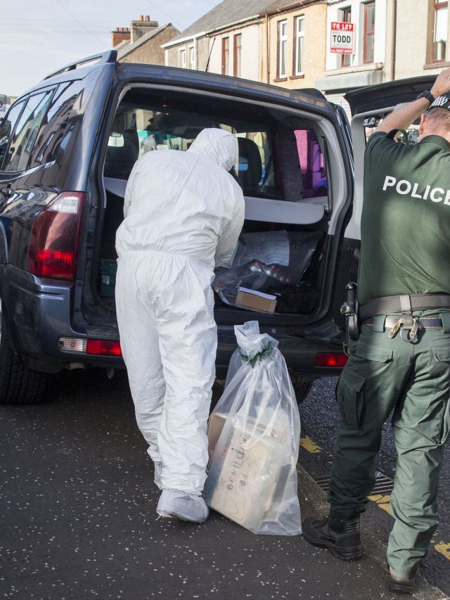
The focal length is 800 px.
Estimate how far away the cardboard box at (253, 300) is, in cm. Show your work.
Endpoints: (236, 296), (276, 306)
Actual size: about 23.5 cm
Apparent size = sqrt((276 - 236)^2 + (306 - 296)^2) = 41 px
Distance = focal length * actual size / apparent size = 800 * 23.5 / 41 = 458.5 cm
